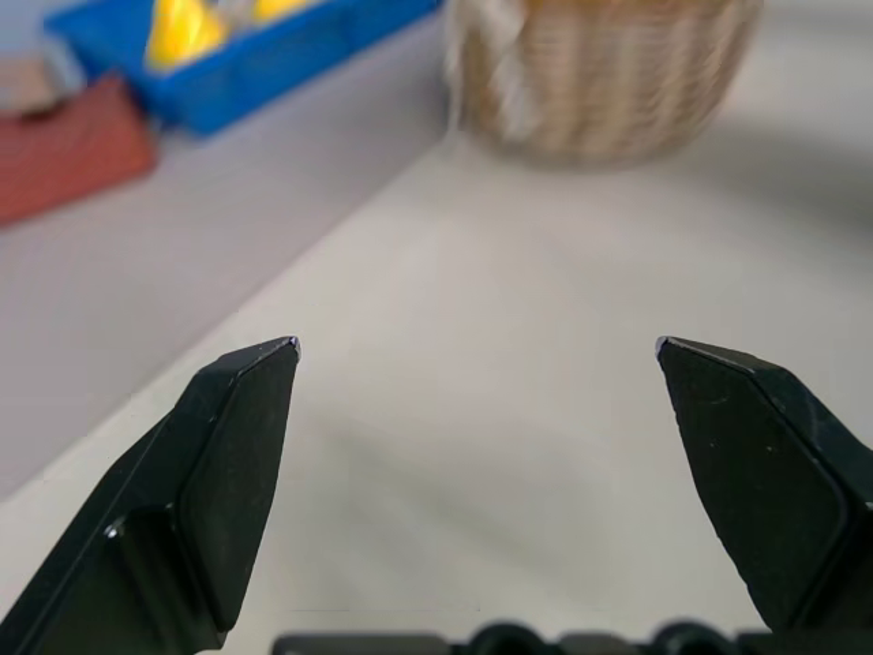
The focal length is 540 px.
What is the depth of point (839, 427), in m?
0.068
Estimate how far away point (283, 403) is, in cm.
9.3
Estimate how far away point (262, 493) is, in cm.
8.1
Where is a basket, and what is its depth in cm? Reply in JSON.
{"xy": [600, 82], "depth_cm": 29.7}
